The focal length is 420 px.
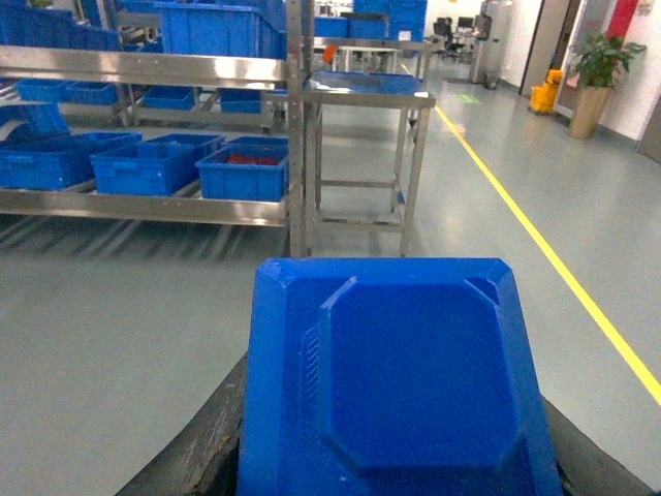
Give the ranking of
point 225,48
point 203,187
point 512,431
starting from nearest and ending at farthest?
point 512,431 < point 225,48 < point 203,187

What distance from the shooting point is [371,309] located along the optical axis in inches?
2.53

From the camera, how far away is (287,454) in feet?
0.199

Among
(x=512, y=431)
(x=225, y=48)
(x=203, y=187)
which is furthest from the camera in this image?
(x=203, y=187)

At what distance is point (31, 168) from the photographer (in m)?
1.780

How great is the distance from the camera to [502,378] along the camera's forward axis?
63 mm

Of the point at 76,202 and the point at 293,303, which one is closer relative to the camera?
the point at 293,303

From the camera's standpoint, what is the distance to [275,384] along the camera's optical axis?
0.064m

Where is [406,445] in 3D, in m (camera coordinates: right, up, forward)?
(0.010, -0.028, 0.061)

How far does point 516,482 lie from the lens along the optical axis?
6.2cm

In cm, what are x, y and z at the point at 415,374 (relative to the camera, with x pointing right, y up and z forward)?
(1.2, -1.8, 6.4)

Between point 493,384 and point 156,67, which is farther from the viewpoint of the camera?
point 156,67

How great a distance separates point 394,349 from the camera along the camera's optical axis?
2.52 inches

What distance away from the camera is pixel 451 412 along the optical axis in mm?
63

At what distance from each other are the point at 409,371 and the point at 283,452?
22 mm

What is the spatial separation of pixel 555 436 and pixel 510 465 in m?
0.013

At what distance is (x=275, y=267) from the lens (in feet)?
0.229

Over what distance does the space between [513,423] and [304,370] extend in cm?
3.2

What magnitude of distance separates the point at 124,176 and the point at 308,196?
2.576 feet

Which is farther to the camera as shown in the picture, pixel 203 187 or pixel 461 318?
pixel 203 187

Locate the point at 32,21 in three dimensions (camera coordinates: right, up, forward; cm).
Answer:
(-117.0, 90.8, 158.7)

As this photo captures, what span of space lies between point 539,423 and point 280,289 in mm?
46
